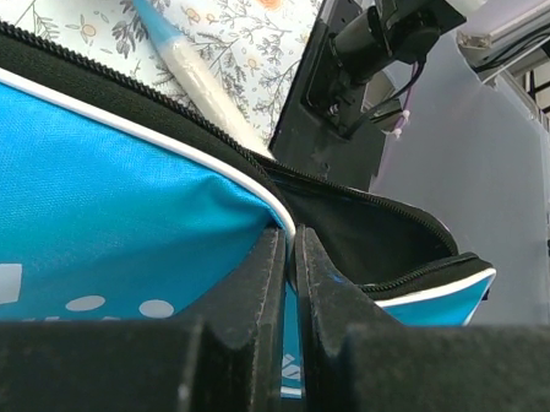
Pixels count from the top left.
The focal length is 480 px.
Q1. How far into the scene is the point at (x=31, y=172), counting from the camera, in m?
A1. About 0.117 m.

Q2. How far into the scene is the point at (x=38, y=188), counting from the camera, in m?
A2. About 0.118 m.

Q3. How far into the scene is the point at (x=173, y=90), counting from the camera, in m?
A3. About 0.378 m.

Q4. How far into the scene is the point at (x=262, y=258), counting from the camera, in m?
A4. About 0.114 m.

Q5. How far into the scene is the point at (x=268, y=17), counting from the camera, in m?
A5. About 0.475 m.

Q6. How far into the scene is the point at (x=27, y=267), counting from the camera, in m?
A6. About 0.129 m.

